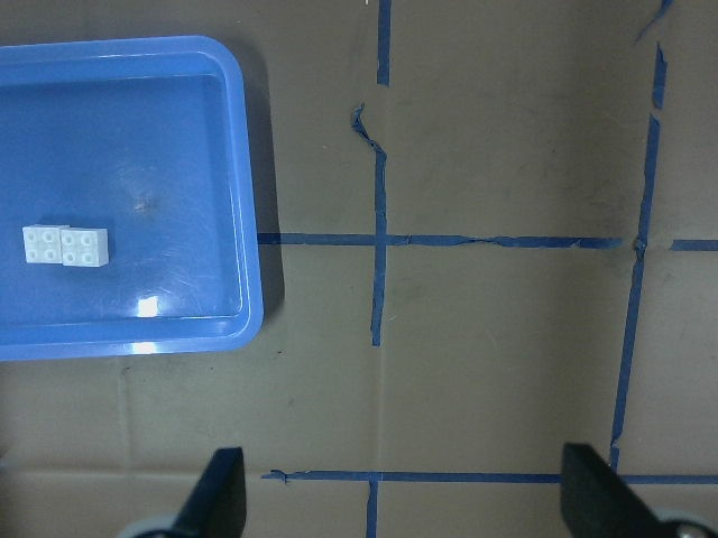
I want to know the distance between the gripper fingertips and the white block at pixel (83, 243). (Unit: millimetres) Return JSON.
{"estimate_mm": 400}
